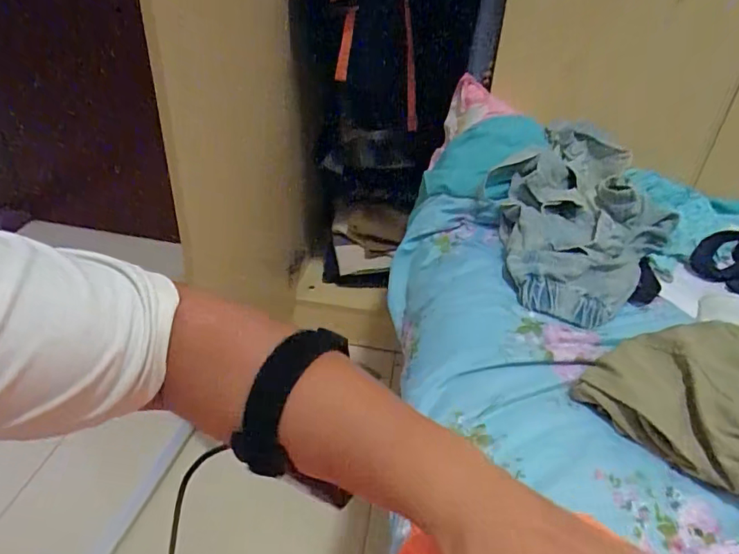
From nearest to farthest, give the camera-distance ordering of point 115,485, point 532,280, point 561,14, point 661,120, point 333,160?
1. point 532,280
2. point 561,14
3. point 115,485
4. point 661,120
5. point 333,160

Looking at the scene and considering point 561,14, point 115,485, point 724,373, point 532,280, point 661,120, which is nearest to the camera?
point 724,373

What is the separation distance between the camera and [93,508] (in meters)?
0.790

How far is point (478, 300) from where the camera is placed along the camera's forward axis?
0.615 m

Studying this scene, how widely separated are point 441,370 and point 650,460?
0.202 m

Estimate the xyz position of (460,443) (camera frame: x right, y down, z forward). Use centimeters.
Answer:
(4.4, 8.0, 24.9)

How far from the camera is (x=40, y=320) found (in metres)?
0.239

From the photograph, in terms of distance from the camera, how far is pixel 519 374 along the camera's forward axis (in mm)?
513

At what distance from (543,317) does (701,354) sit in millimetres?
154

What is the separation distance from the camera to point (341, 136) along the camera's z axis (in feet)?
3.627

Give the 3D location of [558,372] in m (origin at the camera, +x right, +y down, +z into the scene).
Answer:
(0.189, 0.096, 0.519)

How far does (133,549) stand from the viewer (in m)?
0.797

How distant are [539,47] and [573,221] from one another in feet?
0.841

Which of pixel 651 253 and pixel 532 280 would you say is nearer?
pixel 532 280

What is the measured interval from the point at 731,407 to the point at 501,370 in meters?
0.196

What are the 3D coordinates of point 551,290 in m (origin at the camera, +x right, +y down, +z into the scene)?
(0.213, 0.016, 0.606)

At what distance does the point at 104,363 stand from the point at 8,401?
41mm

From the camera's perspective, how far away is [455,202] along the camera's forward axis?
0.767 meters

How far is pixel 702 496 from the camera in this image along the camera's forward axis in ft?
1.411

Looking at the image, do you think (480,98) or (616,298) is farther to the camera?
(480,98)

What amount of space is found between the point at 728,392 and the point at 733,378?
0.022 metres

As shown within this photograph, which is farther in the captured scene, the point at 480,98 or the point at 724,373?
the point at 480,98

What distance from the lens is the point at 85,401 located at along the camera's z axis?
249 mm
